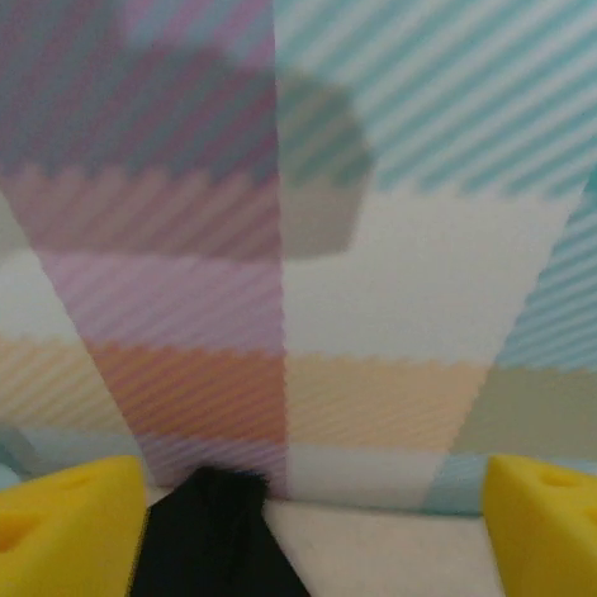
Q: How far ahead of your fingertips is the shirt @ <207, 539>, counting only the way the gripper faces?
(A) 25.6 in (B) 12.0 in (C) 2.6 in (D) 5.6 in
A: (D)
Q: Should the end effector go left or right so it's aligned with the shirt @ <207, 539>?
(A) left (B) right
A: (A)
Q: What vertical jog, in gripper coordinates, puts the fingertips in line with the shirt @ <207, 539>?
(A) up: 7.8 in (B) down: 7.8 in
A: (B)
